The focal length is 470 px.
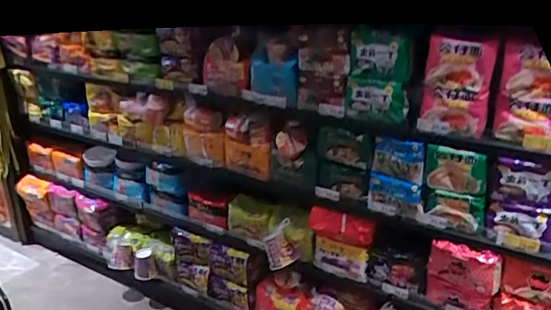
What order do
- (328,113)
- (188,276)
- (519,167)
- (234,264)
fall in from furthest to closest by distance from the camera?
(188,276), (234,264), (328,113), (519,167)

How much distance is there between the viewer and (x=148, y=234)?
2.123 meters

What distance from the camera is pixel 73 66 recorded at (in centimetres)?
207.4

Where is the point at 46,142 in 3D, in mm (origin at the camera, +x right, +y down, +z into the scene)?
(-1146, -62, 2332)

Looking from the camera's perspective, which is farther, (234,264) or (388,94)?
(234,264)

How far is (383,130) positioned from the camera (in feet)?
4.457

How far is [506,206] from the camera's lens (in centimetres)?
125.6

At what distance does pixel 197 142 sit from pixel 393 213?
771 mm

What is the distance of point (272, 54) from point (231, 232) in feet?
2.349

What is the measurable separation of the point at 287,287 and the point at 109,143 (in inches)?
38.13

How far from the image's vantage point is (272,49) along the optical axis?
4.866 ft

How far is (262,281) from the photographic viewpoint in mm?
1765

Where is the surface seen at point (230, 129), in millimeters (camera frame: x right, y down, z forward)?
(-161, -91, 1669)

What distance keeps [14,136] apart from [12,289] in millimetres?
750

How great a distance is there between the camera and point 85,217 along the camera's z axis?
2238 millimetres

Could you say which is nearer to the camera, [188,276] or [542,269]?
[542,269]

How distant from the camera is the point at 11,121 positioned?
234.9 cm

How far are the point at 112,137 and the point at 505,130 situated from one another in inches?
59.09

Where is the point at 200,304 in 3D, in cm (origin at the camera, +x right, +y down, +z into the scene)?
(-32.2, 63.8, 199.0)

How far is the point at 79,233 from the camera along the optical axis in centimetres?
232.5

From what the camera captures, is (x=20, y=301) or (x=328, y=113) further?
(x=20, y=301)

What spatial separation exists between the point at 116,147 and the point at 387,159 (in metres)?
1.208

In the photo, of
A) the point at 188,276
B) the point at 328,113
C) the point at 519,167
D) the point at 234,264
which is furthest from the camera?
the point at 188,276
